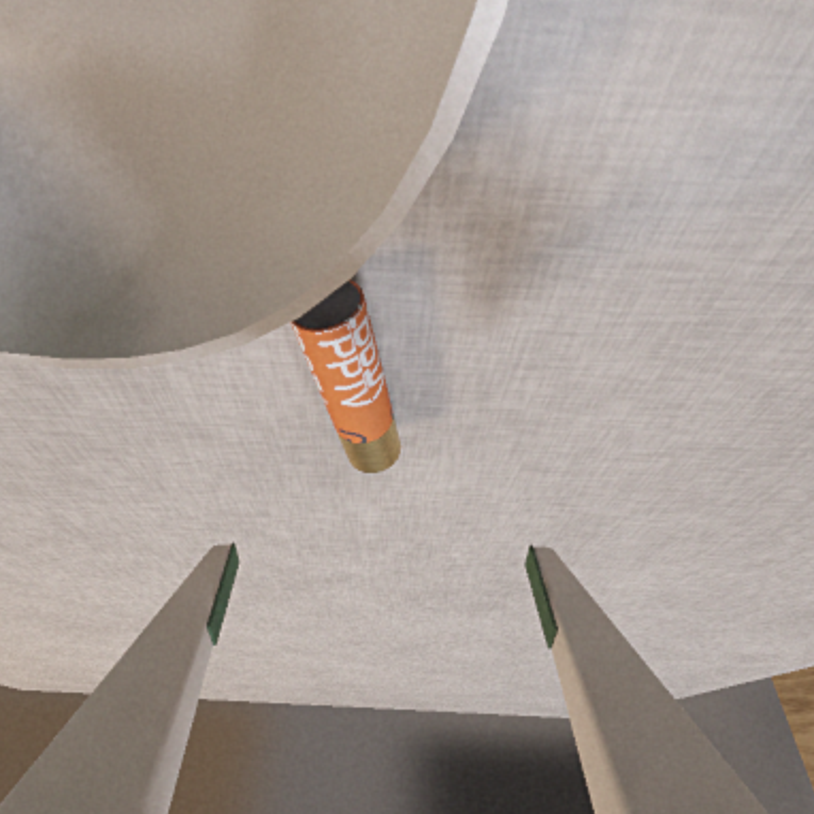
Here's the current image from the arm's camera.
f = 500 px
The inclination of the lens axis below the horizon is 36°.
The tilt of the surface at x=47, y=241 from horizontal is 45°.
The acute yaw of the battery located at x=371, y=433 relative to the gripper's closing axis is 81°.
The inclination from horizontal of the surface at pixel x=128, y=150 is 26°.
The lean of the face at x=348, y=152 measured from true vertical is 35°.
